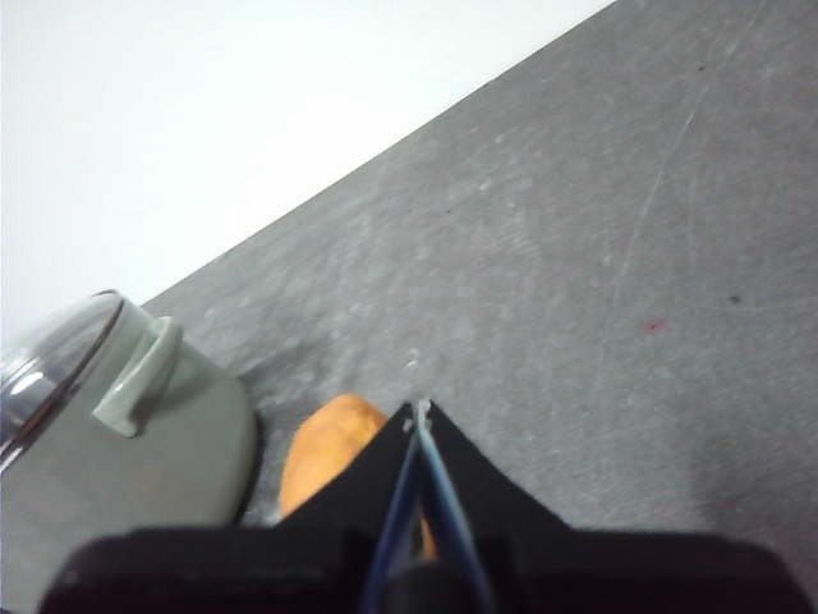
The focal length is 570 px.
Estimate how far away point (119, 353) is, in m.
0.329
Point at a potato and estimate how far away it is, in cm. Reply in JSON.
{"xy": [326, 453], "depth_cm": 26.9}
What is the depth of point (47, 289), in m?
1.014
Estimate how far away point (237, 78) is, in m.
0.758
